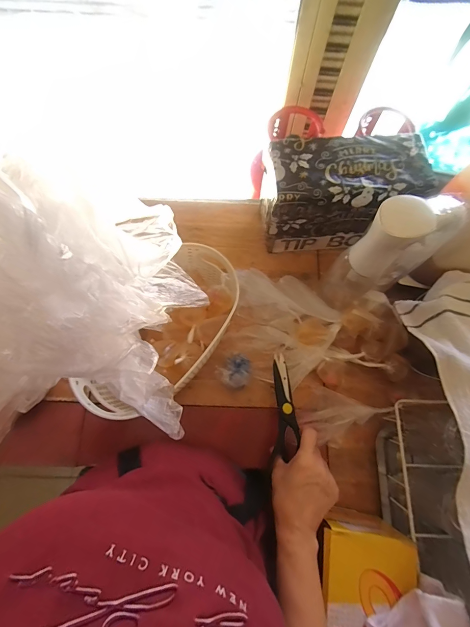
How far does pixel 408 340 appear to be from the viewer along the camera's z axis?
53.3 cm

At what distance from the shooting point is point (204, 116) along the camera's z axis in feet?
8.14

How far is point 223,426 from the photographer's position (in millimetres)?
520

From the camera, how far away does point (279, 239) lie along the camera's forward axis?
0.56m

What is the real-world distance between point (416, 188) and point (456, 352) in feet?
0.79

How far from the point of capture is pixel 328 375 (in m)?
0.53

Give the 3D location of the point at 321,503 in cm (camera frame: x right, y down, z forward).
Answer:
(10.9, 24.1, 39.4)

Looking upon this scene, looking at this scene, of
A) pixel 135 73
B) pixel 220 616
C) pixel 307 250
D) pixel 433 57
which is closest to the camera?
pixel 220 616

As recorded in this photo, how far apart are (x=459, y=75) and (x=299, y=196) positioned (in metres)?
1.19

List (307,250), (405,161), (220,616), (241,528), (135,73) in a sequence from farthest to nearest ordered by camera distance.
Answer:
(135,73), (307,250), (405,161), (241,528), (220,616)

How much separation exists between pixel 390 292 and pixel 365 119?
2.630 ft

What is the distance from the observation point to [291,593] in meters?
0.34

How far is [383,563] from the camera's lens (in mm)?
381

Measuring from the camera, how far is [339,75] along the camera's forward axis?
1031 millimetres

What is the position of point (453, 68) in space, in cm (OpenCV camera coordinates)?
(78.0, -87.5, 111.5)

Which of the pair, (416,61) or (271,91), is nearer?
(416,61)

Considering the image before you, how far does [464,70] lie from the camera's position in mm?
1101

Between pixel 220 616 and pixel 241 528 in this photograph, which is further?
pixel 241 528

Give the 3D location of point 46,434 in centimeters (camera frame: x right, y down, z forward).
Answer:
(-30.8, 19.8, 50.9)

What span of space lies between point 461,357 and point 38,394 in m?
0.46

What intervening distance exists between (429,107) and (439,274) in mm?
1091

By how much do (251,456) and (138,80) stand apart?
8.927 feet

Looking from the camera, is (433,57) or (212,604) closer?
(212,604)
